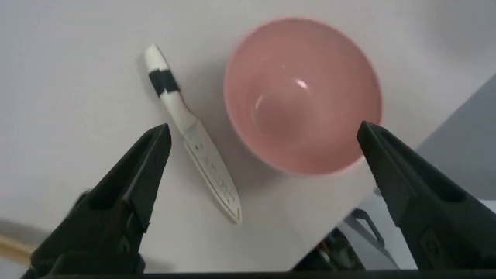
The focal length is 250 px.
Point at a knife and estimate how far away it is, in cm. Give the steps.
Position in the image: (194, 139)
Edge pixels: (145, 50), (241, 220)
Size in the image = √((241 - 145)² + (220 - 50)²) = 195 px
Physical size ≈ 20.6 cm
Distance = focal length × physical size / size in the image = 250 × 20.6 / 195 = 26.4 cm
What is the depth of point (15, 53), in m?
0.256
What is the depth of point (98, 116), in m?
0.256
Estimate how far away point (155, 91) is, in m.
0.274
